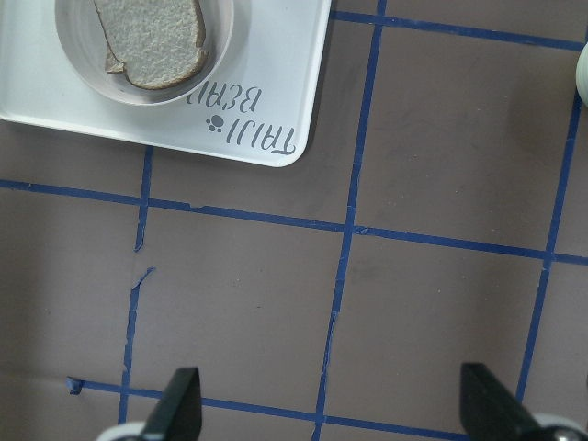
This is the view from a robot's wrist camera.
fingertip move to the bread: 16.6 centimeters left / 23.0 centimeters up / 32.8 centimeters forward
